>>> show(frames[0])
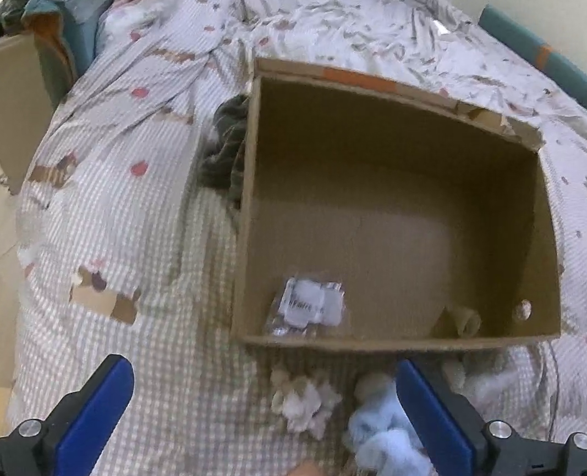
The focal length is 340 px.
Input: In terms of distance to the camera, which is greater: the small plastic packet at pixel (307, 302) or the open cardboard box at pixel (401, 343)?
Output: The small plastic packet
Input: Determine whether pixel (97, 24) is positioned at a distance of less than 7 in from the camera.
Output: No
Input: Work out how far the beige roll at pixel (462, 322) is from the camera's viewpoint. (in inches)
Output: 11.4 in
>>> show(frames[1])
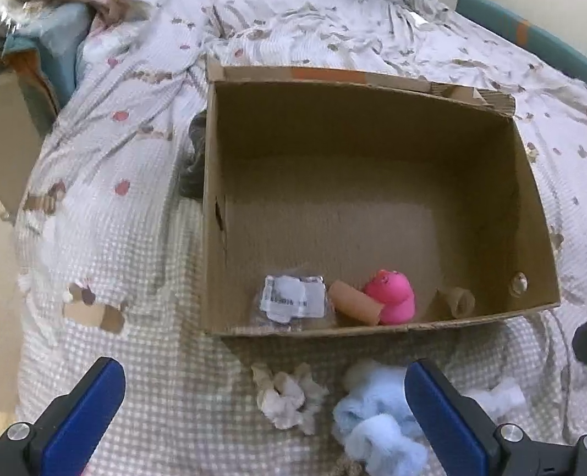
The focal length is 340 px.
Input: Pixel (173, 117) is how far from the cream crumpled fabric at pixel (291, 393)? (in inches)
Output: 17.0 in
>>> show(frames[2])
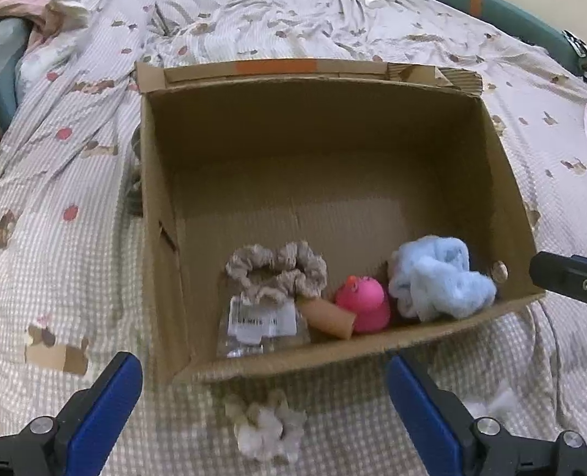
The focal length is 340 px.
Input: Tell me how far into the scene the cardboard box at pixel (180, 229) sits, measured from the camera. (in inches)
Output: 11.1 in
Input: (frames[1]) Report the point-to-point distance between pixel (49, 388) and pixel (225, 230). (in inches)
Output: 8.5 in
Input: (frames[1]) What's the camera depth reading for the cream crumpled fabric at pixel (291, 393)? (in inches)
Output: 8.1 in
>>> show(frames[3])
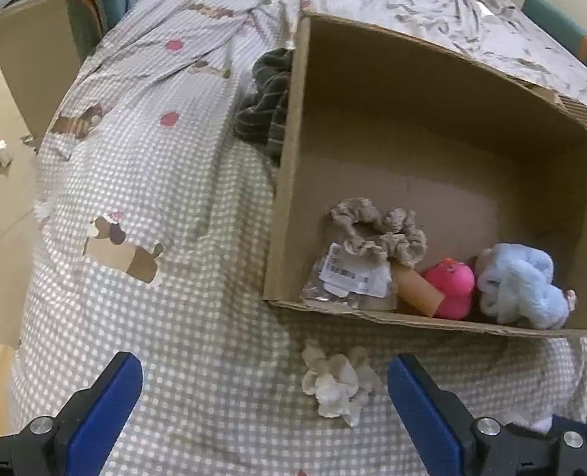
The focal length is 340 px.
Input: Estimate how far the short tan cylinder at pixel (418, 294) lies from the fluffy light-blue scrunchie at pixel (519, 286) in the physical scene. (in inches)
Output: 3.2 in
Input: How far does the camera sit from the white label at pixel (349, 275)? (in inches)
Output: 10.0 in
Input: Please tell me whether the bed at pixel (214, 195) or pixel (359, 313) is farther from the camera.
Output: The bed at pixel (214, 195)
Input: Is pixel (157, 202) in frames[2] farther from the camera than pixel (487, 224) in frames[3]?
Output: No
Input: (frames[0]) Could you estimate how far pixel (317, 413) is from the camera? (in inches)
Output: 8.6 in
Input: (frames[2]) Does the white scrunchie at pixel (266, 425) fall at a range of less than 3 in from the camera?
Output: No
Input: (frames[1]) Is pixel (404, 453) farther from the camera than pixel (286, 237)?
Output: No
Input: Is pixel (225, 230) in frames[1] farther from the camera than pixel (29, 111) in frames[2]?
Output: No
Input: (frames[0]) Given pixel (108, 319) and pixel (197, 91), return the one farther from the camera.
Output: Pixel (197, 91)
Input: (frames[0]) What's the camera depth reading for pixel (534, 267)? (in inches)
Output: 10.8 in
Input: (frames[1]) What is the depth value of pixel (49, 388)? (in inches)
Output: 8.2 in
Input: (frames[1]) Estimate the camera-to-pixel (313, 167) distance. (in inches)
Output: 13.3 in
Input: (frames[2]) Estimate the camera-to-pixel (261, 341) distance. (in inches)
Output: 10.1 in
